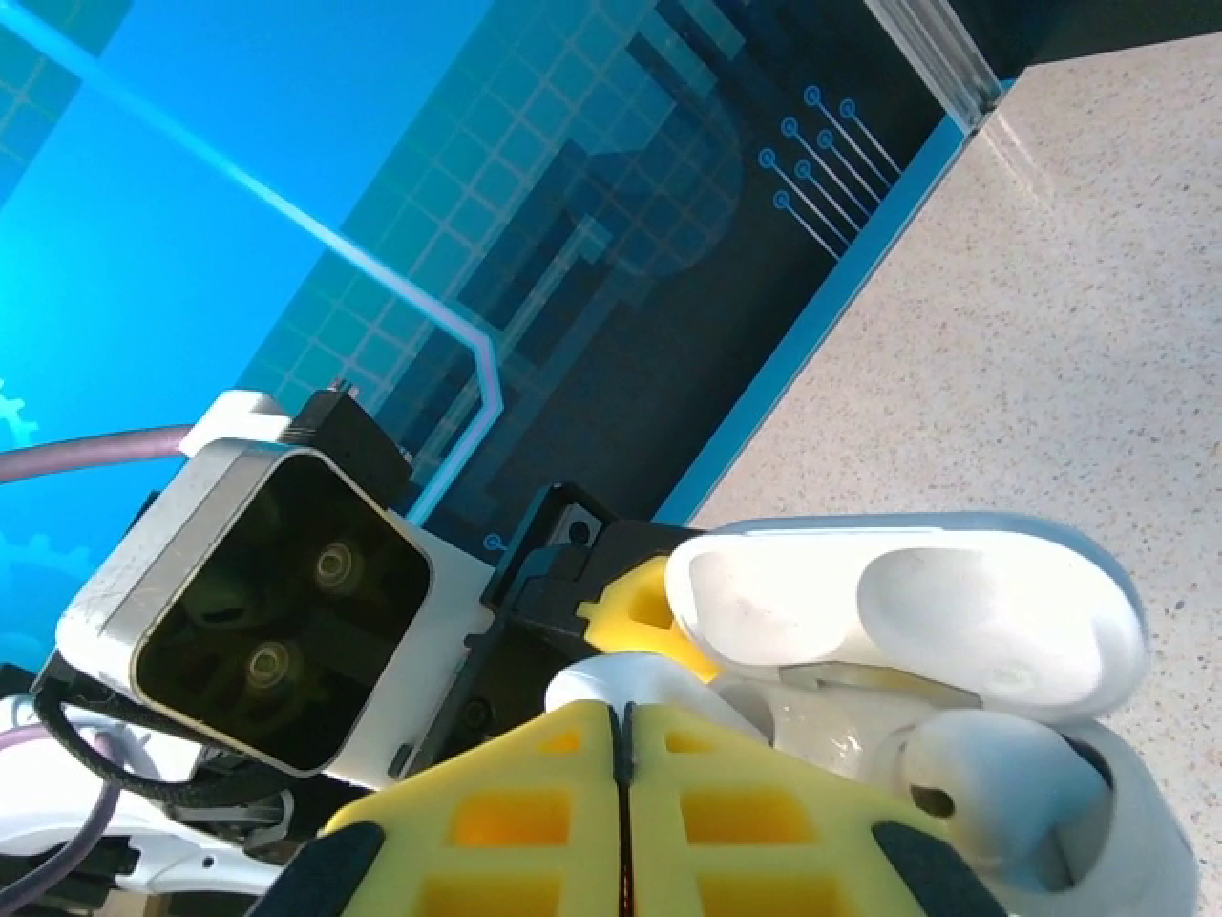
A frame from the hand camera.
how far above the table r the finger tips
roughly 0.367 meters
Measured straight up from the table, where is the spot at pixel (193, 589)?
roughly 0.415 meters
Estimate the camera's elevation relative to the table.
roughly 0.429 meters
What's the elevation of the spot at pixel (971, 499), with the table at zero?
roughly 0.000 meters
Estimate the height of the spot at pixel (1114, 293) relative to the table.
roughly 0.000 meters
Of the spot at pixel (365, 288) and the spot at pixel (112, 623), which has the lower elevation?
the spot at pixel (365, 288)
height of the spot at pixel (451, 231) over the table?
roughly 0.333 meters
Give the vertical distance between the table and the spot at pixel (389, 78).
roughly 0.440 meters
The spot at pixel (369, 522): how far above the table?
roughly 0.396 meters
